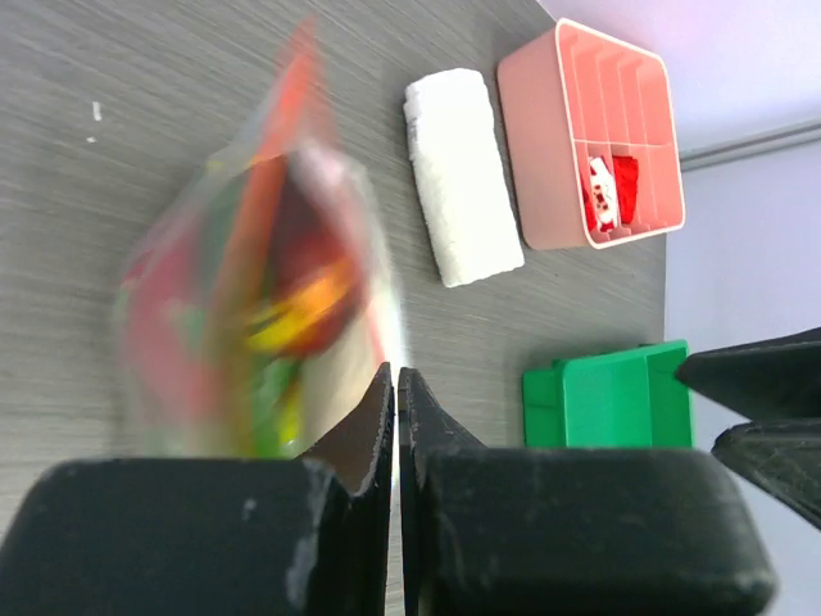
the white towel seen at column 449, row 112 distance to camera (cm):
42.9
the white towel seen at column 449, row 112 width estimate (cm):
7.8
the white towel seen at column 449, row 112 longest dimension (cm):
17.7
